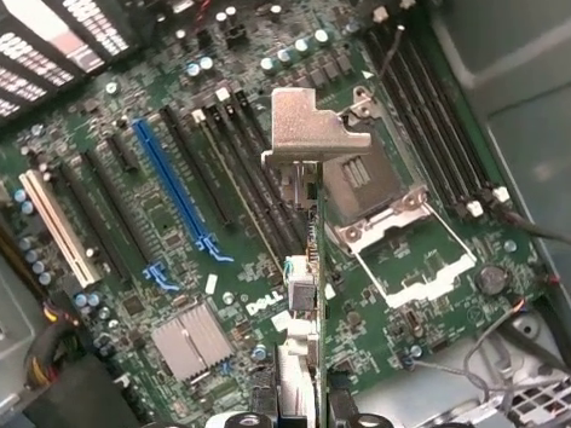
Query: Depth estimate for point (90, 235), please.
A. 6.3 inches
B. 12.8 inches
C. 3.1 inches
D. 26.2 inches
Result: B
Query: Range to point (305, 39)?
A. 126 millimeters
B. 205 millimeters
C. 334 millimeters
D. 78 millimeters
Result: C
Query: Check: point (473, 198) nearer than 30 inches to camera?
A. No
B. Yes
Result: B
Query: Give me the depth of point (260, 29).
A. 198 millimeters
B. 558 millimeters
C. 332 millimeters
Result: C
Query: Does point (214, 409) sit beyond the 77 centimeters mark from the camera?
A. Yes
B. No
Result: B
